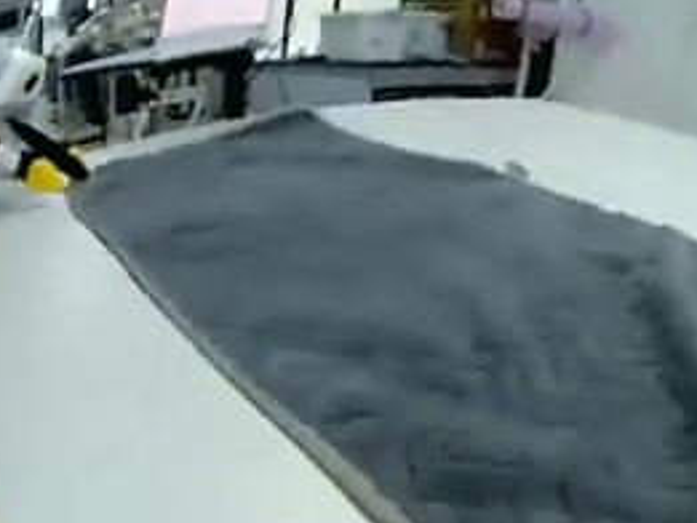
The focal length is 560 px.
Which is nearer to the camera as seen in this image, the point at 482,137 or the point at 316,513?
the point at 316,513

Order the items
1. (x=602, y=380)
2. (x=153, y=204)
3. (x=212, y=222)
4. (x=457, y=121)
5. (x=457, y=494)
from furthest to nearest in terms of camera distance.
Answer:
(x=457, y=121) > (x=153, y=204) > (x=212, y=222) > (x=602, y=380) > (x=457, y=494)

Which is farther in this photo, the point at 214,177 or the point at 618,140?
the point at 618,140

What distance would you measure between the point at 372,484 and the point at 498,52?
3.172 metres

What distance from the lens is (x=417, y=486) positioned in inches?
6.21

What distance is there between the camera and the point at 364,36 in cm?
251.6

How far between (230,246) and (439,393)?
0.617 ft

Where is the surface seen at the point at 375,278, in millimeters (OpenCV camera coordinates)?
(14, 9, 290)

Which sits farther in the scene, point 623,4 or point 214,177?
point 623,4

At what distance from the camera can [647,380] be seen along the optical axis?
0.634 ft

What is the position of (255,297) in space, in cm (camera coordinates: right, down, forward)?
(-4.7, 1.6, 27.9)

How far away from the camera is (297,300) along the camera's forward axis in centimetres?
27.3

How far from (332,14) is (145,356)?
9.456ft

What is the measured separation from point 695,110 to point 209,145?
259.5 centimetres

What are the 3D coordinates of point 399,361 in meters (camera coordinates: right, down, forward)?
(0.020, 0.039, 0.219)

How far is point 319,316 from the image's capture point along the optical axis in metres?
0.256

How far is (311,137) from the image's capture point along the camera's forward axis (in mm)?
657

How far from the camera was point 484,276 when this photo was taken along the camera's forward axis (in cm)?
28.7

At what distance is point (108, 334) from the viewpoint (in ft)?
0.865

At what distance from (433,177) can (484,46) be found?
280.5 centimetres

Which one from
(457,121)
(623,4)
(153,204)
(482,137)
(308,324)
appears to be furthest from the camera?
(623,4)

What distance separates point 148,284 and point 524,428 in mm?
224

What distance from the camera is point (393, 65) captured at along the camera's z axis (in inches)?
101.17
